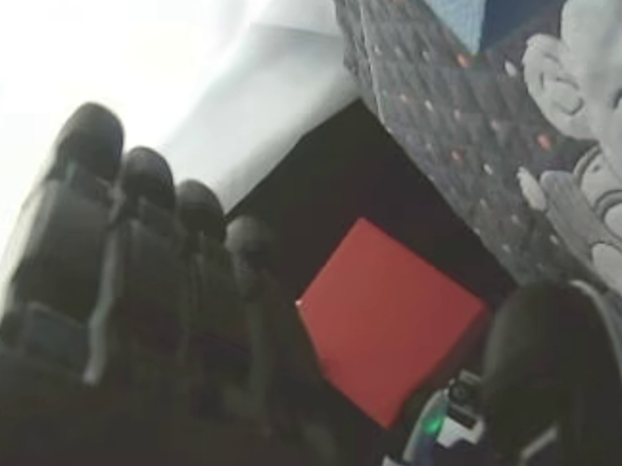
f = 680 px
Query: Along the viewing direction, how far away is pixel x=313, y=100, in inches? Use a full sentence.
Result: The estimated depth of pixel x=313, y=100 from the camera is 12.6 inches.
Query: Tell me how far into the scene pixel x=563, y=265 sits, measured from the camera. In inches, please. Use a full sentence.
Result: Looking through the camera, pixel x=563, y=265 is about 8.6 inches away.
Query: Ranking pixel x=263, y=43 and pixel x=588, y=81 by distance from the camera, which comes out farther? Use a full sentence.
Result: In terms of distance to the camera, between pixel x=263, y=43 and pixel x=588, y=81 the larger belongs to pixel x=263, y=43.
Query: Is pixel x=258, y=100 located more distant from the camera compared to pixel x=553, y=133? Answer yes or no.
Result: yes
